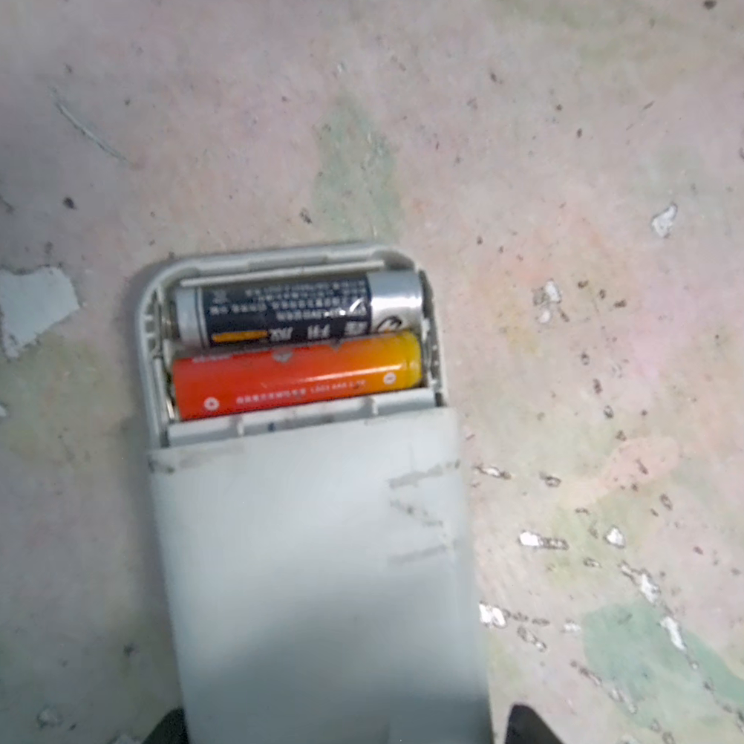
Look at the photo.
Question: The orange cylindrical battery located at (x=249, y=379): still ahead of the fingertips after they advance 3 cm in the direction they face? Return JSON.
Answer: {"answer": false}

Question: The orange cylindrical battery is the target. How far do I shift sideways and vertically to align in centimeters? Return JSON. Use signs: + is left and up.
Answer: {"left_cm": 1.5, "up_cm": 5.9}

